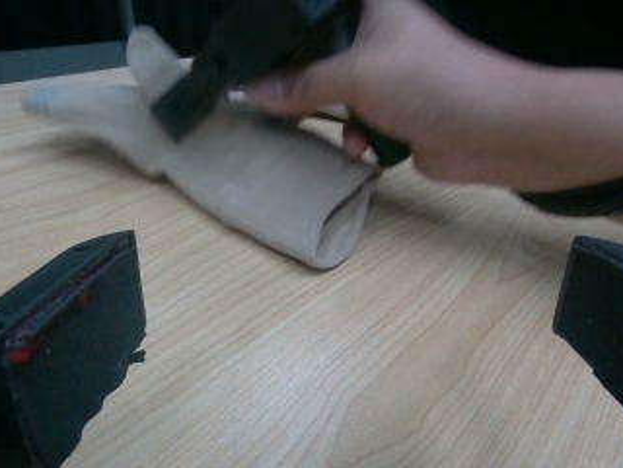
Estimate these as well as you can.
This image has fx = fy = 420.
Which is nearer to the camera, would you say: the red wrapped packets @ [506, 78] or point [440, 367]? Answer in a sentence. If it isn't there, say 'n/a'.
n/a
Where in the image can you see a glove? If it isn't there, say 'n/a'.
[267, 184]
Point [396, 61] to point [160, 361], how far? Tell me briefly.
Straight-line distance, point [396, 61] to point [160, 361]: 15.7 cm.
